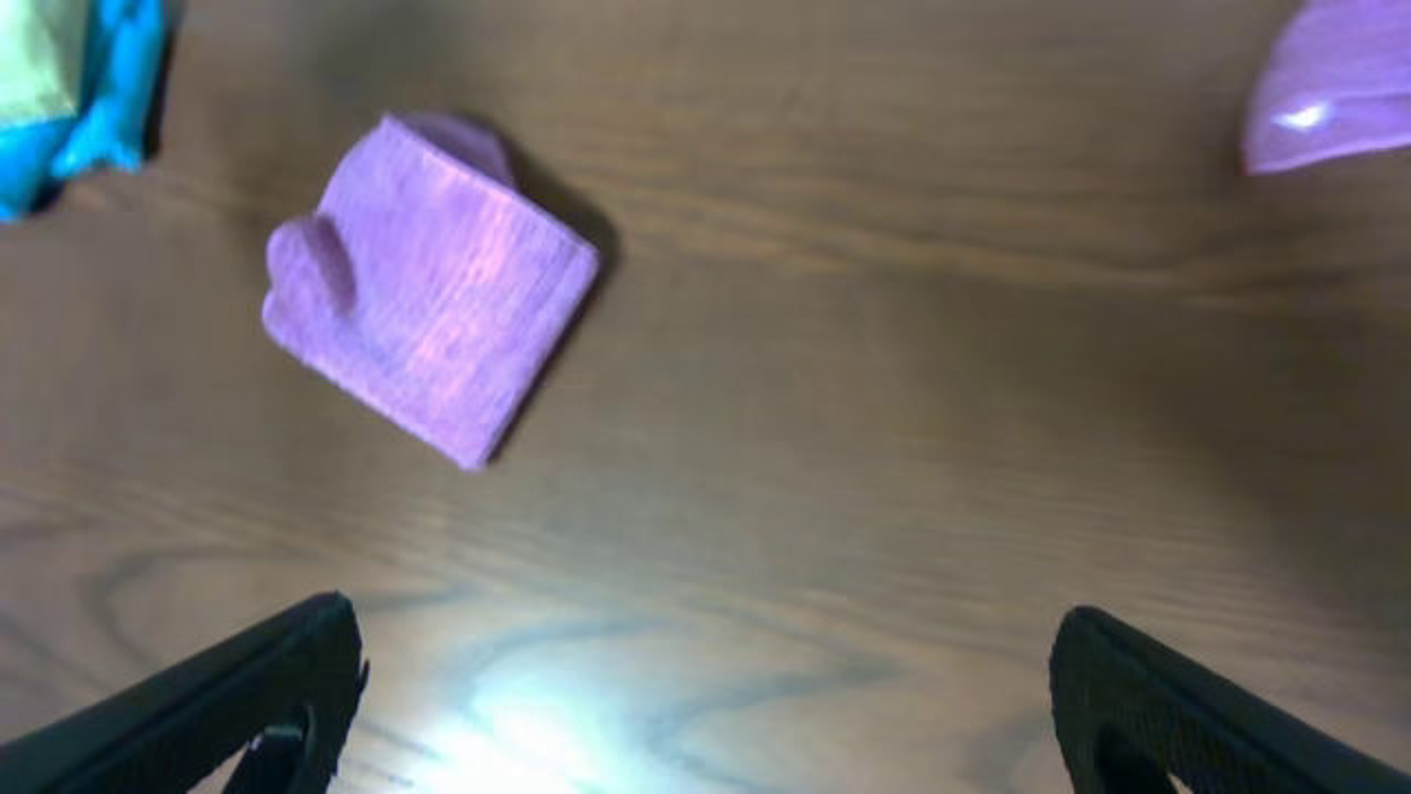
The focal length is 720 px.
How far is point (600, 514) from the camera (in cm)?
34.3
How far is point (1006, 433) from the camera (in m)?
0.324
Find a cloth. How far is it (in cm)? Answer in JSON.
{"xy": [433, 276], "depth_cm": 35.4}
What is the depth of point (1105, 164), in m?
0.349
